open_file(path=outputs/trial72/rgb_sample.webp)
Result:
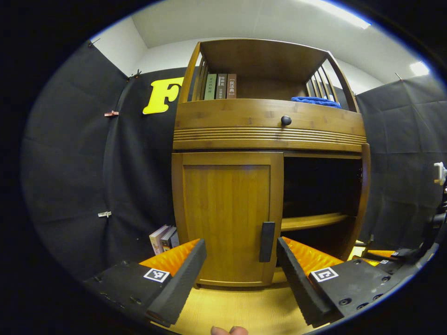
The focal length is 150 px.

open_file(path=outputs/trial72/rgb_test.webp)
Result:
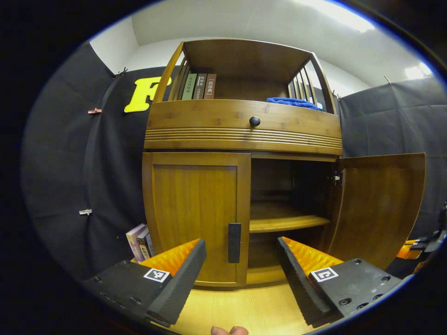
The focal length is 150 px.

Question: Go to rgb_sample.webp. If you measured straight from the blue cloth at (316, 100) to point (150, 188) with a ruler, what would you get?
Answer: 98.3 cm

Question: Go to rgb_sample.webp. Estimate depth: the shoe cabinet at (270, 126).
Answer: 34.8 cm

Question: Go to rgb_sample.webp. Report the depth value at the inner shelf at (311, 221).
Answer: 36.9 cm

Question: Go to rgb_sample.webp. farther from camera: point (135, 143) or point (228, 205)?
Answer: Point (135, 143)

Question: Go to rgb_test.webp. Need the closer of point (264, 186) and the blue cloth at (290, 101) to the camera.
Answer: The blue cloth at (290, 101)

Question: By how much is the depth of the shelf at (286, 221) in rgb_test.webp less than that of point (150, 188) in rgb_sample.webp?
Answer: 43.1 cm

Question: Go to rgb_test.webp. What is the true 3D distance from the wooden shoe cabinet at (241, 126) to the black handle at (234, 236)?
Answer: 31.7 cm

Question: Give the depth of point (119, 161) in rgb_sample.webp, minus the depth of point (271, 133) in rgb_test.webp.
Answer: 45.4 cm

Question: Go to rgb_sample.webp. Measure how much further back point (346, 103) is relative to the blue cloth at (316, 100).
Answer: 37.7 cm

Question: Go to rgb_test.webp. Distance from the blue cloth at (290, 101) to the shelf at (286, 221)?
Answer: 46.3 cm

